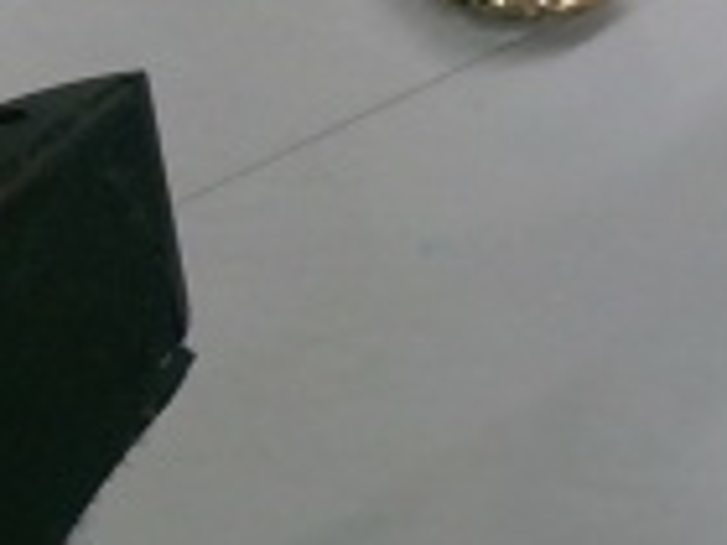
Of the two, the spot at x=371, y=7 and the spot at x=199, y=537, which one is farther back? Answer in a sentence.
Comparing the spot at x=371, y=7 with the spot at x=199, y=537, the object at greater depth is the spot at x=371, y=7.
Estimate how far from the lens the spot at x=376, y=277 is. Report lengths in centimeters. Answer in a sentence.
Seen from the camera, the spot at x=376, y=277 lies at a depth of 17.2 centimeters.
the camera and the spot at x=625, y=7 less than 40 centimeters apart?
Yes.
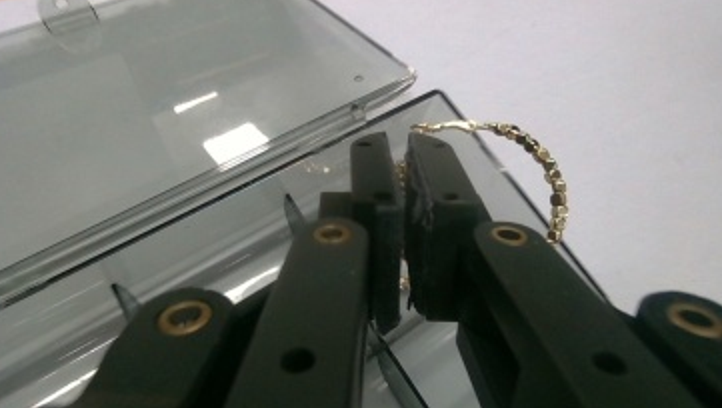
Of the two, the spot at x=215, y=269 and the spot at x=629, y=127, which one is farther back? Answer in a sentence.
Comparing the spot at x=215, y=269 with the spot at x=629, y=127, the object at greater depth is the spot at x=629, y=127.
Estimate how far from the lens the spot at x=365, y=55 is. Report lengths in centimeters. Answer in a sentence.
Seen from the camera, the spot at x=365, y=55 lies at a depth of 20.5 centimeters.
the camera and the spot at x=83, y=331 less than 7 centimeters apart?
No.
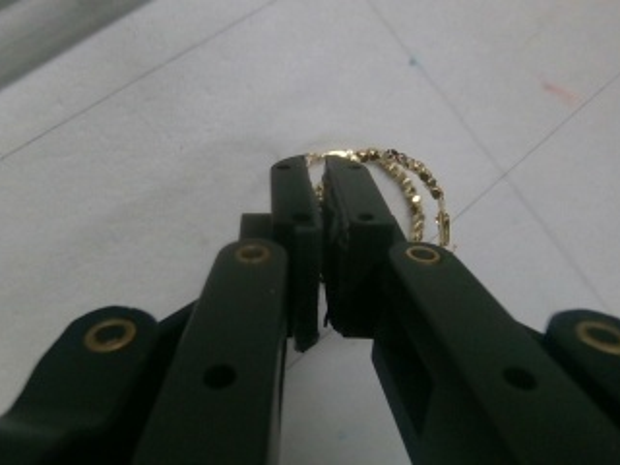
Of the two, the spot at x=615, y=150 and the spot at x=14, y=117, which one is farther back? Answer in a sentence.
Comparing the spot at x=615, y=150 with the spot at x=14, y=117, the object at greater depth is the spot at x=615, y=150.
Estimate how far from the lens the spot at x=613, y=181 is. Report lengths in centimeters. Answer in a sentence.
Seen from the camera, the spot at x=613, y=181 lies at a depth of 15.7 centimeters.
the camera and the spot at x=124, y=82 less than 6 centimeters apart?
No.
